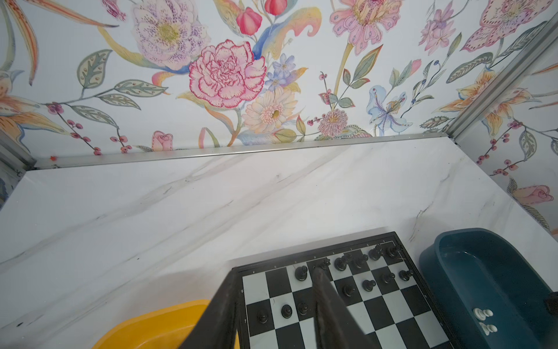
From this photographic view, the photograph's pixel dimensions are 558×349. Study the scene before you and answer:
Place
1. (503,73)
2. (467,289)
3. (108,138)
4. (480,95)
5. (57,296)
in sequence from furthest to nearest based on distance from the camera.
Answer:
(480,95) > (503,73) > (108,138) > (467,289) > (57,296)

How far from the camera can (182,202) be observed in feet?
1.29

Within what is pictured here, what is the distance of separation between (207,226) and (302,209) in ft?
0.63

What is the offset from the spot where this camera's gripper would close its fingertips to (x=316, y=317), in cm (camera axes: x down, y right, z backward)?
(1.1, 1.9, 0.7)

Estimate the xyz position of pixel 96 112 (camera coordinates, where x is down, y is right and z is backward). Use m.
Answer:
(-0.107, -0.364, -0.396)

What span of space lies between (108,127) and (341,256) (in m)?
0.54

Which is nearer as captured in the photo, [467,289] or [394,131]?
[467,289]

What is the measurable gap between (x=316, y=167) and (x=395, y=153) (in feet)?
0.82

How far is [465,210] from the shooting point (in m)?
0.47

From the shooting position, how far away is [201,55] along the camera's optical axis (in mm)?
369

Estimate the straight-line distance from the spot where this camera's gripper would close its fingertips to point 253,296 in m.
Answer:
0.24

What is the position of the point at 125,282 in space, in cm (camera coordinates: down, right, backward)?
(16.3, -23.3, -30.2)

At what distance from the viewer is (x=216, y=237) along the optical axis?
36.0cm

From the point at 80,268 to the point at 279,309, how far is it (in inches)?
12.40

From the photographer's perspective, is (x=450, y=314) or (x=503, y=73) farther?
(x=503, y=73)

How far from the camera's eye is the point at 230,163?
18.55 inches

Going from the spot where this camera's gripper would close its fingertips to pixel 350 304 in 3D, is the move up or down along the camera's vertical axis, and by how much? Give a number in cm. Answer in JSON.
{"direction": "down", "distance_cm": 14.3}

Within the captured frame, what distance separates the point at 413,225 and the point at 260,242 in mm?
334

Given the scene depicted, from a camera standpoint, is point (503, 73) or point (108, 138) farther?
point (503, 73)

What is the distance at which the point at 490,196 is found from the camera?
50.5cm

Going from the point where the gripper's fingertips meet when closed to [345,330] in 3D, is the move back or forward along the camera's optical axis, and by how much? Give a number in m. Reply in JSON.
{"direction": "back", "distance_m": 0.034}

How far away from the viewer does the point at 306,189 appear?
0.45 m

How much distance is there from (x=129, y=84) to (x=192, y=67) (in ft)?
0.41

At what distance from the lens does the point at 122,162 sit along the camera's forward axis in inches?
17.50

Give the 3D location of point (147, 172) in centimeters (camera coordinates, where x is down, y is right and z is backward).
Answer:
(0.6, -28.0, -42.7)

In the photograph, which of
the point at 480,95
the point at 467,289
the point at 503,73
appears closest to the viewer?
the point at 467,289

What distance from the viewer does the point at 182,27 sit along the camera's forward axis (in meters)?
0.33
